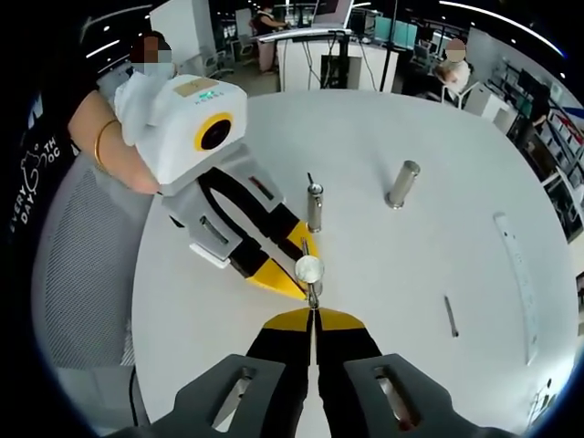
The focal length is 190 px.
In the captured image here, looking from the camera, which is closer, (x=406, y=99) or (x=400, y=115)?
(x=400, y=115)

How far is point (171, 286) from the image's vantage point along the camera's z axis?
178 millimetres

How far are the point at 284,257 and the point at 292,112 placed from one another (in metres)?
0.305

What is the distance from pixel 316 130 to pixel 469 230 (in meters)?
0.301

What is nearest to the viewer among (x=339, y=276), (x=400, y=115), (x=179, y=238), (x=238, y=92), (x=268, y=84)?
(x=238, y=92)

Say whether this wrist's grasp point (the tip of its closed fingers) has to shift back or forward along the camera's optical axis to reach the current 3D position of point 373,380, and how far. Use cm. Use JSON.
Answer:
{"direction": "back", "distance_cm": 8.2}

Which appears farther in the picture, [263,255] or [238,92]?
[263,255]

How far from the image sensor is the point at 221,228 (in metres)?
0.126

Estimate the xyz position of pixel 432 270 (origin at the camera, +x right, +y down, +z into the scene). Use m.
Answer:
(0.147, 0.054, 0.183)

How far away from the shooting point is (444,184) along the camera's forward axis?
9.80 inches

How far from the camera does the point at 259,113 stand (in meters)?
0.357

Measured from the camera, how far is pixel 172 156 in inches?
3.24

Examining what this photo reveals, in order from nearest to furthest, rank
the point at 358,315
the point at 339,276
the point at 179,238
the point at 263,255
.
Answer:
the point at 263,255 < the point at 358,315 < the point at 339,276 < the point at 179,238

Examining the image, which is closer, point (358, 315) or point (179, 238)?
point (358, 315)

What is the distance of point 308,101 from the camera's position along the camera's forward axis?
0.380 metres

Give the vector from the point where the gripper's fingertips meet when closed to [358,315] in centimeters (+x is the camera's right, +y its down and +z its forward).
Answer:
(4.7, 2.6, 4.0)

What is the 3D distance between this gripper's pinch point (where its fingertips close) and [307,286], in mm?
20

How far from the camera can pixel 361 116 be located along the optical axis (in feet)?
1.131

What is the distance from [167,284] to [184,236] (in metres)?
0.065

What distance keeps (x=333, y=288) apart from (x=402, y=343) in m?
0.094

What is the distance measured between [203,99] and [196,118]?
1.2cm

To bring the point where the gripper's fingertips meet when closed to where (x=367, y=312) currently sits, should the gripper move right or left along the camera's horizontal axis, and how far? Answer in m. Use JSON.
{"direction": "right", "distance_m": 0.056}

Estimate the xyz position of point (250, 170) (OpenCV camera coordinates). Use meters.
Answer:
(-0.045, -0.044, 0.151)

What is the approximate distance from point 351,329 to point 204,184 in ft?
0.437

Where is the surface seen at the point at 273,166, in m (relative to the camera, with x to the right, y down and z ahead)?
(-0.045, -0.081, 0.267)

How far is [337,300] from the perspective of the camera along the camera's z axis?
0.569 feet

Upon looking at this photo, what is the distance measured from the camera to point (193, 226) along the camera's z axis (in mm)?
116
